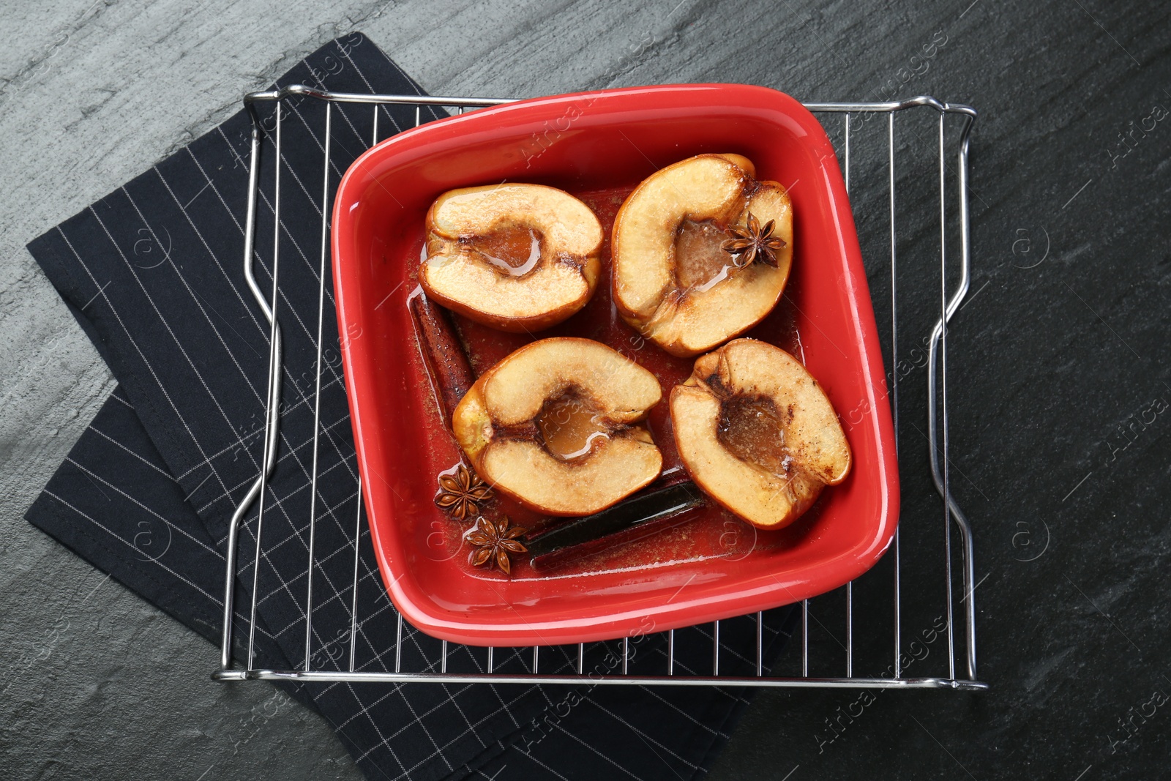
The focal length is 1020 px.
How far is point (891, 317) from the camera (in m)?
0.485
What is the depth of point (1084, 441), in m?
0.491
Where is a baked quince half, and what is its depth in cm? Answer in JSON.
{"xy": [562, 427], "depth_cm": 42.4}
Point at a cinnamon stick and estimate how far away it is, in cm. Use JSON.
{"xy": [442, 353], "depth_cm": 43.8}
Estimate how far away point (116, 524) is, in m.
0.483
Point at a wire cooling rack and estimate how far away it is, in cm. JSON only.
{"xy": [833, 611], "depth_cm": 47.3}
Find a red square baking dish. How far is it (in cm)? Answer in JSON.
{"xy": [604, 178], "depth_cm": 44.3}
